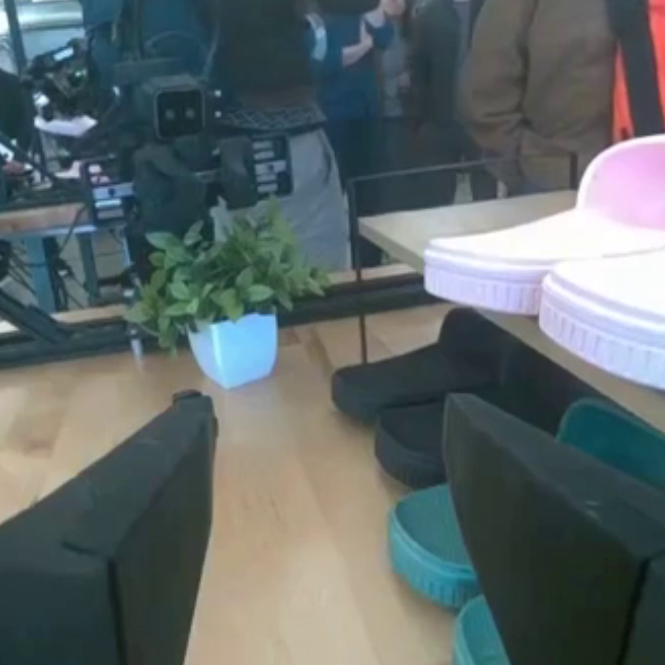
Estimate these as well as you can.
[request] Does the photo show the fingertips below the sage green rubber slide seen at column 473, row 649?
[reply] no
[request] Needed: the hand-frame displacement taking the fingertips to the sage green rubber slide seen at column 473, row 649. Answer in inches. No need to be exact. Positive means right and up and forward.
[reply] +3, -7, +4
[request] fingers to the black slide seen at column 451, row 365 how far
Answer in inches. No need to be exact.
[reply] 17
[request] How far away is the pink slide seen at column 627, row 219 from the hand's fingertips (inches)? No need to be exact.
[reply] 12
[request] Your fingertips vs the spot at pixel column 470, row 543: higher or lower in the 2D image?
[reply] higher
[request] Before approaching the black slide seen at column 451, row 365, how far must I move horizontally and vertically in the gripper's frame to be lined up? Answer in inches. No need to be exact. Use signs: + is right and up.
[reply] +5, -6
